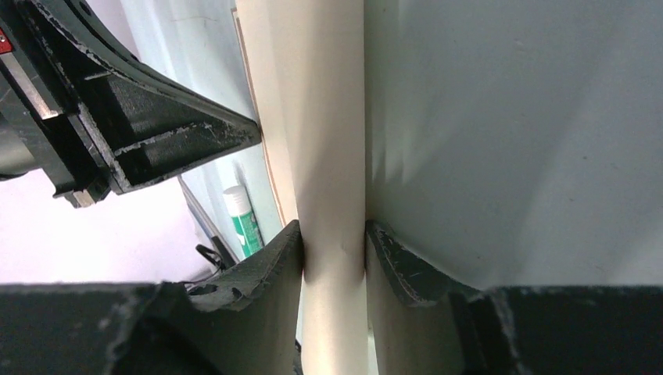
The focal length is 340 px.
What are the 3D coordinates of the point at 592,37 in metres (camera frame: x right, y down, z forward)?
(0.048, -0.028, 0.062)

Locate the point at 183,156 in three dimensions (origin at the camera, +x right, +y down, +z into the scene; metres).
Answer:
(-0.090, -0.019, 0.199)

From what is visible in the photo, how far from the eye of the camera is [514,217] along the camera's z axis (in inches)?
3.51

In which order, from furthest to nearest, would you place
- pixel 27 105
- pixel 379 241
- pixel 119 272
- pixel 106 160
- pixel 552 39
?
pixel 119 272 > pixel 106 160 > pixel 27 105 > pixel 379 241 > pixel 552 39

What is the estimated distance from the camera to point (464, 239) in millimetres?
107

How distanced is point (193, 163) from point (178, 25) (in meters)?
0.156

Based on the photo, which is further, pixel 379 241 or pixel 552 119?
pixel 379 241

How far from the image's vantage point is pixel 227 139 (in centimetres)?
20.5

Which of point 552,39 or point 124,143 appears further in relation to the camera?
point 124,143

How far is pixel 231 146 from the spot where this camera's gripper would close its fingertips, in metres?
0.096

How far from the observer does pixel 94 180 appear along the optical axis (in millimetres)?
174

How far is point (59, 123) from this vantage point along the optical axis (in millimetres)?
164

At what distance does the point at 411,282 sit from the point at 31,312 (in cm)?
6.9

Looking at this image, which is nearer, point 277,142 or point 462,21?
point 462,21

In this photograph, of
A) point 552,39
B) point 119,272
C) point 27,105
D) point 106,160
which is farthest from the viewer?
point 119,272

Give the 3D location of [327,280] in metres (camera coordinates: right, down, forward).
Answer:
(-0.002, 0.037, 0.136)

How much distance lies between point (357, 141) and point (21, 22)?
157 mm

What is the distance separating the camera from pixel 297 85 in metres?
0.110

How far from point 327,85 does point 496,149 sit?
5.4 centimetres

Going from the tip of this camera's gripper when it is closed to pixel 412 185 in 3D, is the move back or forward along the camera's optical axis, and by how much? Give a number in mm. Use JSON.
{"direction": "back", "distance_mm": 32}

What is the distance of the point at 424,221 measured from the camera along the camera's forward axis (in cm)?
12.0

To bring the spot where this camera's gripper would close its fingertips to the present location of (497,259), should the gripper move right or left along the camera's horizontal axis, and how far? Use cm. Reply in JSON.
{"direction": "right", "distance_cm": 4.9}

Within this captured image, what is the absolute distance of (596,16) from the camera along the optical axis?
0.060 meters

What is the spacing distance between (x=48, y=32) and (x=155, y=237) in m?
0.646

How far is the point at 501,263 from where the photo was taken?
0.323 feet

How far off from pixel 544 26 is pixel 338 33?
2.22 inches

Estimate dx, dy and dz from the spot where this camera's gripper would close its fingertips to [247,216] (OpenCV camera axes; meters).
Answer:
(-0.076, 0.007, 0.148)
